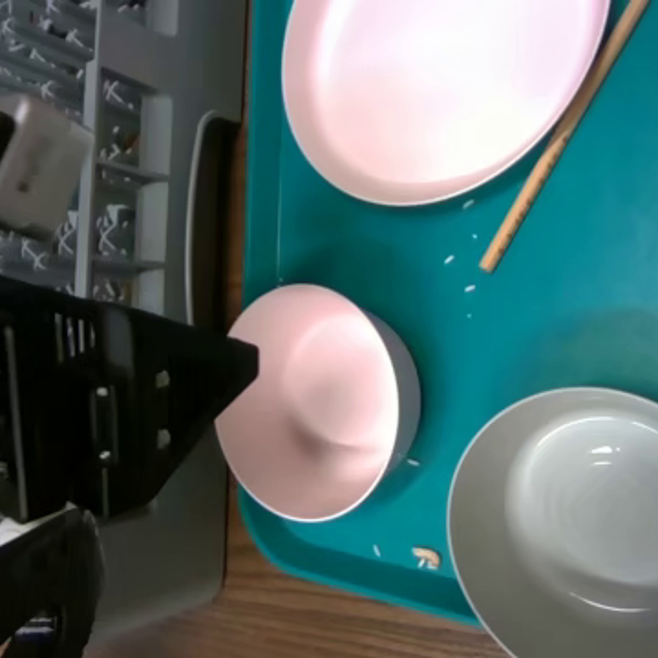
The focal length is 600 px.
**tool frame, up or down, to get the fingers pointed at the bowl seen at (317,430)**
down

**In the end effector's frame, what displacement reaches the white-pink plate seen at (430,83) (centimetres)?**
2.4 right, then 5.8 up, then 27.4 forward

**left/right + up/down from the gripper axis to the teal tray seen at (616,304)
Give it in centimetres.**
10.5 right, then 3.1 down

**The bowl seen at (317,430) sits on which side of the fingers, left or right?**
left

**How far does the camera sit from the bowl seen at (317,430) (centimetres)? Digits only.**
34.9

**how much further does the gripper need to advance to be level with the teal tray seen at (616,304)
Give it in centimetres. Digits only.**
17.7

